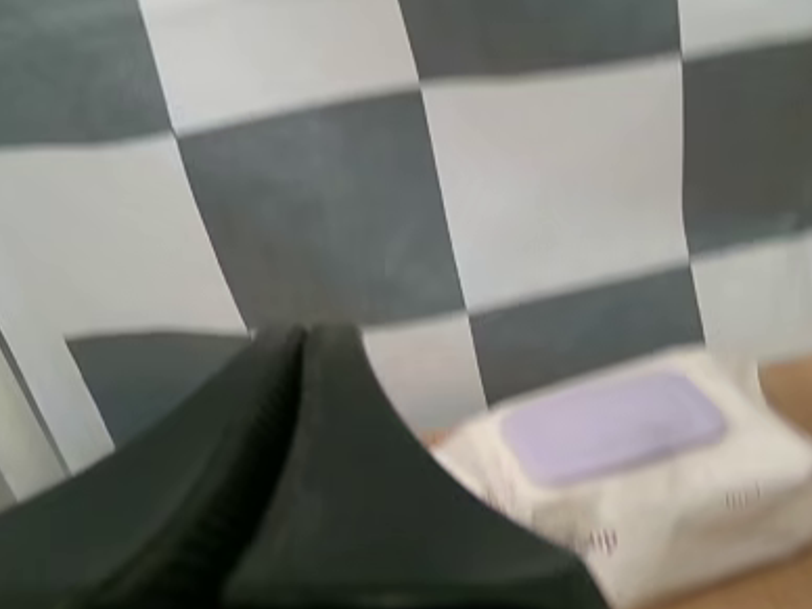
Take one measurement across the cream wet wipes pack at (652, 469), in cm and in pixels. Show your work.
True span ≈ 12.3 cm
Edges: (617, 367), (693, 587)
Span in the image = √((693 - 617)² + (587 - 367)²) = 233 px
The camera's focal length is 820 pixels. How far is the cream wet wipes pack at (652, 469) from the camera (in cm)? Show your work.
Distance = focal length · true span / span in the image = 820 · 12.3 / 233 = 43.3 cm
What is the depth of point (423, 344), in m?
0.548
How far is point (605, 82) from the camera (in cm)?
47.9
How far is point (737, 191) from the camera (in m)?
0.525
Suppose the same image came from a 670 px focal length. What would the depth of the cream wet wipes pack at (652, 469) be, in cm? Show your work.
Distance = focal length · true span / span in the image = 670 · 12.3 / 233 = 35.4 cm
